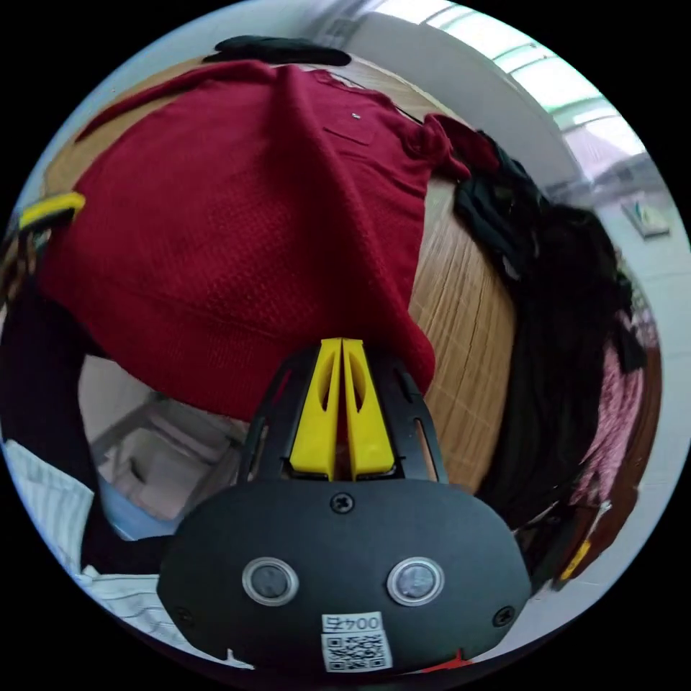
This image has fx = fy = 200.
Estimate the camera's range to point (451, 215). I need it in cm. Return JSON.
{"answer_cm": 32.8}

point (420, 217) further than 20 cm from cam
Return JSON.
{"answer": true}

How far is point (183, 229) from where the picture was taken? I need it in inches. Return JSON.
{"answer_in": 5.5}

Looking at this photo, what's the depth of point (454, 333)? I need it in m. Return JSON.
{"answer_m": 0.285}

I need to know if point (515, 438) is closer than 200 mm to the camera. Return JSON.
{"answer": false}

